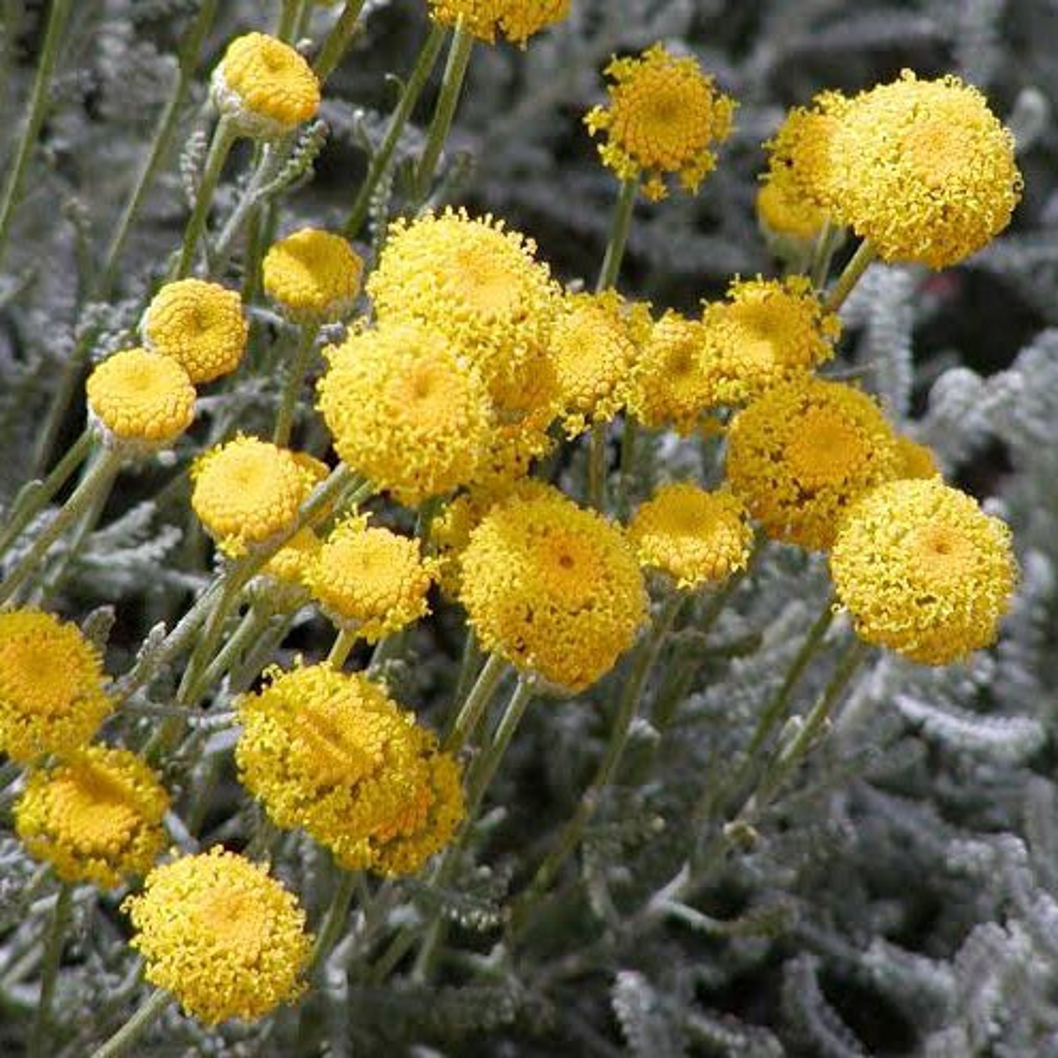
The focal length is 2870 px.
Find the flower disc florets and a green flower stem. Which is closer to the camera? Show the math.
Flower disc florets: pixel (553, 589), depth: about 23.3 cm
Green flower stem: pixel (611, 754), depth: about 27.2 cm
Compare the depths: 23.3 < 27.2
Closer: flower disc florets
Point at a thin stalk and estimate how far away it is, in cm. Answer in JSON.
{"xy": [395, 129], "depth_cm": 26.5}
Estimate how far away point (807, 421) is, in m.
0.251
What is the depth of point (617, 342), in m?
0.251
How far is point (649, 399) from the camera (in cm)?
25.6
